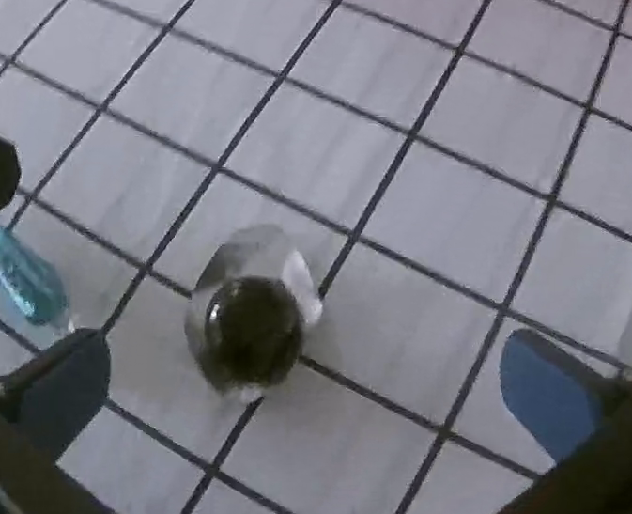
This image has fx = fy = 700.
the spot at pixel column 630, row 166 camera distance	20.5 centimetres
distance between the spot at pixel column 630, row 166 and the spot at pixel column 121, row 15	18.3 centimetres
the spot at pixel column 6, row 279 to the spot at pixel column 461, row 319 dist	12.8 centimetres
